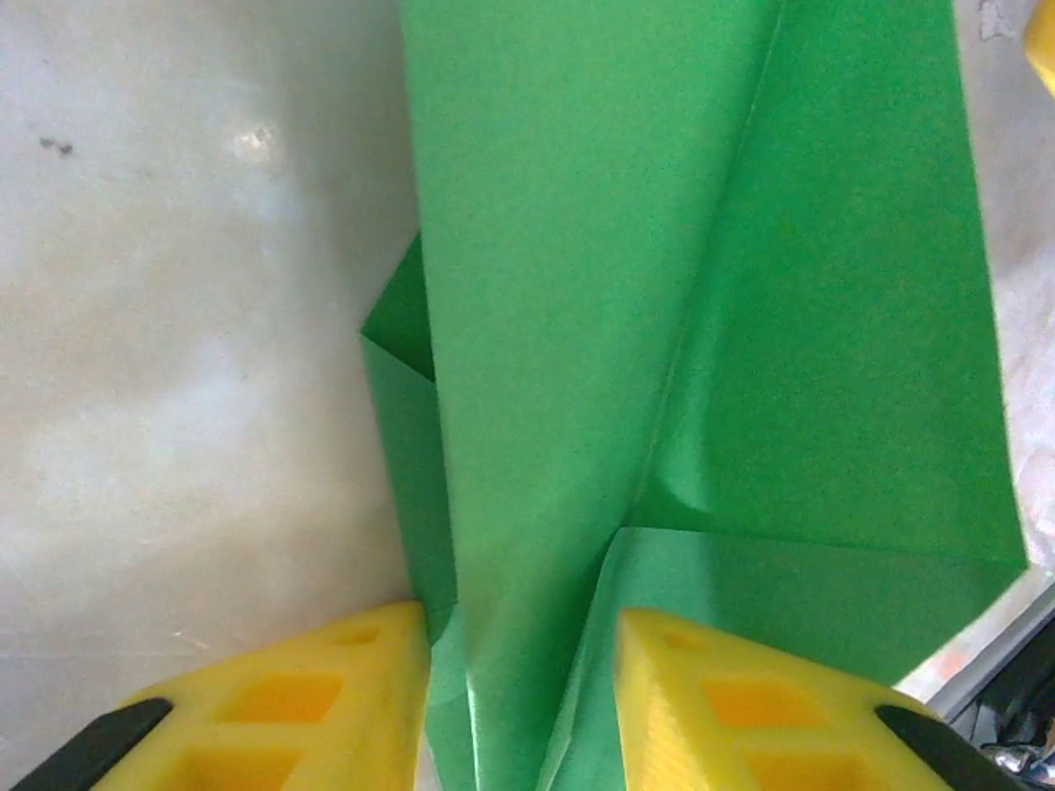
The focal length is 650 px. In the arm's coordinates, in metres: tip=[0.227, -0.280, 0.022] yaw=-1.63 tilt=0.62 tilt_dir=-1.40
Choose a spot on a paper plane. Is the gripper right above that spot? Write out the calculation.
Paper plane: pixel (660, 328)
Spot straight below the gripper: (522, 637)
Offset right in the picture ~ 0.017 m
Offset up in the picture ~ 0.045 m
Picture right, in the arm's axes = (cos(yaw), sin(yaw)) = (cos(-1.63), sin(-1.63)) = (-0.059, -0.998)
Picture up, in the arm's axes = (-sin(yaw), cos(yaw)) = (0.998, -0.059)
Move = offset right * picture right + offset up * picture up = 0.017 * (-0.059, -0.998) + 0.045 * (0.998, -0.059) = (0.044, -0.020) m
New position = tip + move = (0.227, -0.280) + (0.044, -0.020) = (0.271, -0.300) m
Distance to move = sqrt(0.044**2 + (-0.020)**2) = 0.048 m
Lined up (within 0.02 m)? 0.048 >= 0.02, so no
